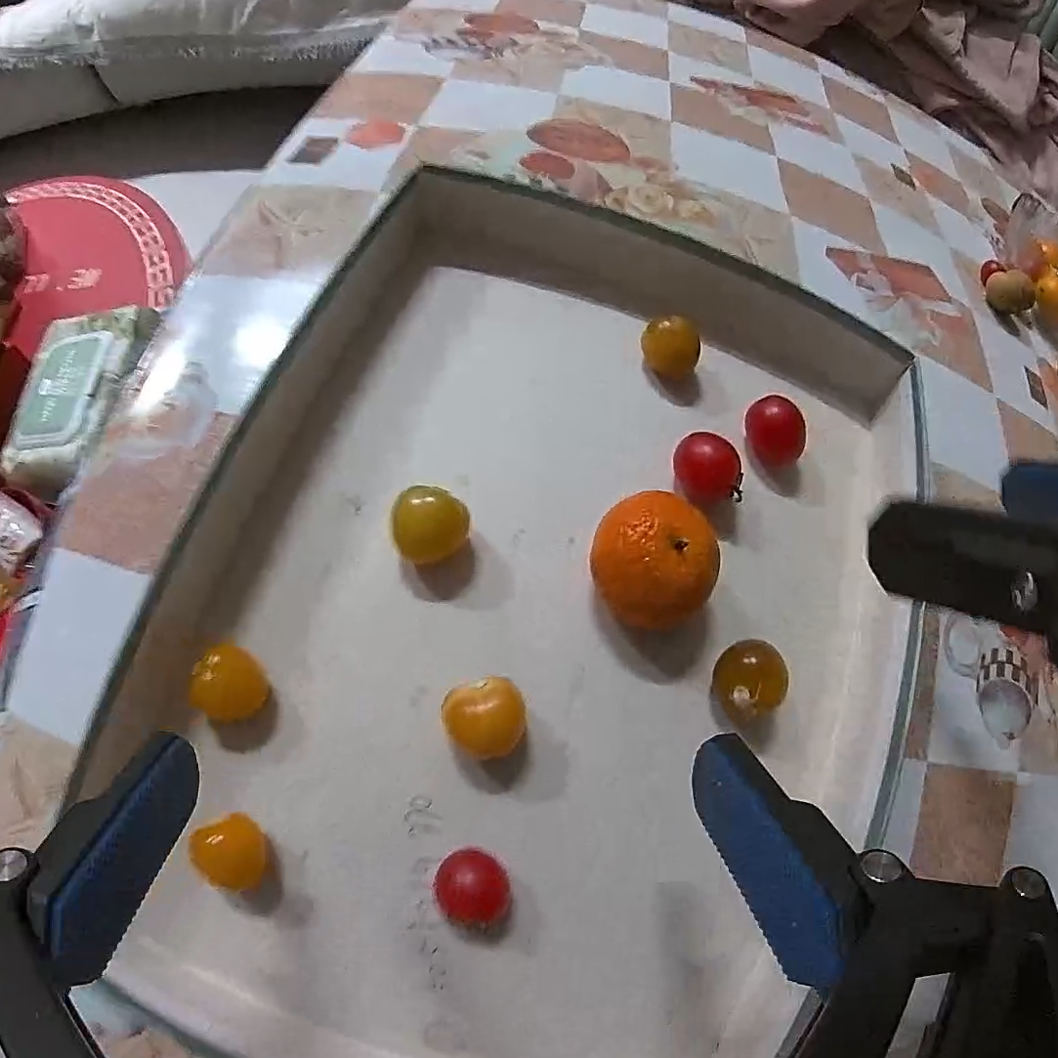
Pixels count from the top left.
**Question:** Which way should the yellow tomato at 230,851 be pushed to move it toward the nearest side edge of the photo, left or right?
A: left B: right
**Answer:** A

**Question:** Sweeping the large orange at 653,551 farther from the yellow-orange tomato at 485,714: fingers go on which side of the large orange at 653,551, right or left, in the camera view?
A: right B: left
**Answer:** B

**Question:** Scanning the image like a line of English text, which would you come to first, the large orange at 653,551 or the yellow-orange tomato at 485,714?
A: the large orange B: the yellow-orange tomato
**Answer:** B

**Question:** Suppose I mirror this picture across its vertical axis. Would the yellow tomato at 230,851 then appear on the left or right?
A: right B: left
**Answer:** A

